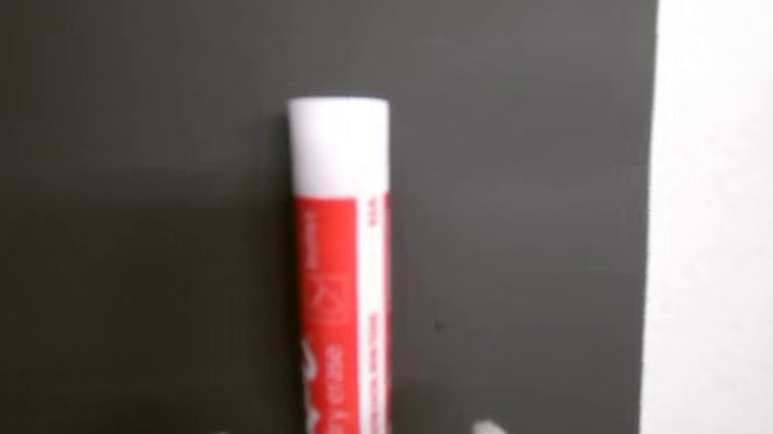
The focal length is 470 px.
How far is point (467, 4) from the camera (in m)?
0.10
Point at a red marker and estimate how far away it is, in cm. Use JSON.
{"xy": [338, 133], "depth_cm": 8.5}
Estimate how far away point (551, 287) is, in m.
0.12
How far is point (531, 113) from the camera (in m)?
0.11
